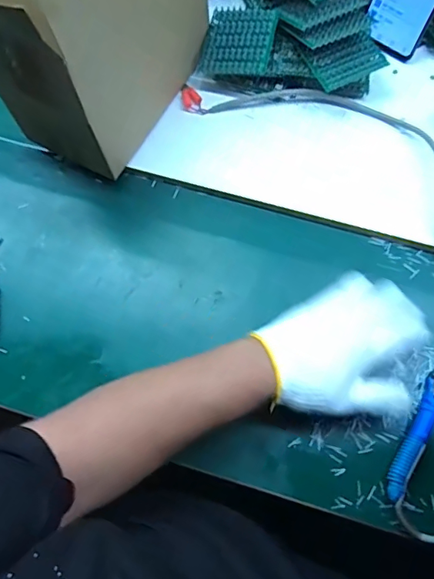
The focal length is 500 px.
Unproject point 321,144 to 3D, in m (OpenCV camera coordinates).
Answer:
(0.129, -0.179, 0.624)

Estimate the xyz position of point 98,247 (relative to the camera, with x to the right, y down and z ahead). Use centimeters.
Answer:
(-13.5, -4.7, 57.5)

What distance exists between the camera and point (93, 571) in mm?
270

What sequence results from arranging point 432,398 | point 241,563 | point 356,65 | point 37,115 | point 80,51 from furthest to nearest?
1. point 356,65
2. point 37,115
3. point 432,398
4. point 80,51
5. point 241,563

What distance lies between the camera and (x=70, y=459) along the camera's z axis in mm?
385

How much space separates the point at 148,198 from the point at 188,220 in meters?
0.056

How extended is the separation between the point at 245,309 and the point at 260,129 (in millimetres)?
236

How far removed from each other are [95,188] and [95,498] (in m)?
0.356

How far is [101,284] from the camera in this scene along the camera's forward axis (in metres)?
0.559

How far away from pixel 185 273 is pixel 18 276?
189 millimetres

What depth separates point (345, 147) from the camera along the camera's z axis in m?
0.619

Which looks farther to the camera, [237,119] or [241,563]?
[237,119]

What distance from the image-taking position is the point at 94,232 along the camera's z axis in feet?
1.911

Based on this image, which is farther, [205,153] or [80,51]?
[205,153]

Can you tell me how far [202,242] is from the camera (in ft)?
1.865

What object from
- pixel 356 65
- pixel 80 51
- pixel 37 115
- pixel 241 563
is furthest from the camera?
pixel 356 65

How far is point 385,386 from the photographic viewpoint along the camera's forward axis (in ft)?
1.538

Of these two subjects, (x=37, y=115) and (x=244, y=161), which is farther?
(x=244, y=161)

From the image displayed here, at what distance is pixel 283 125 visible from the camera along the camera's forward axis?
624mm

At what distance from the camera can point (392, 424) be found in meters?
0.490

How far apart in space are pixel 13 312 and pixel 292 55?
0.434 m

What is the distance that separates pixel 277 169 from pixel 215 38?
171 millimetres

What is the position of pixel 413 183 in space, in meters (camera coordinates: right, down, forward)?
(0.235, -0.126, 0.598)
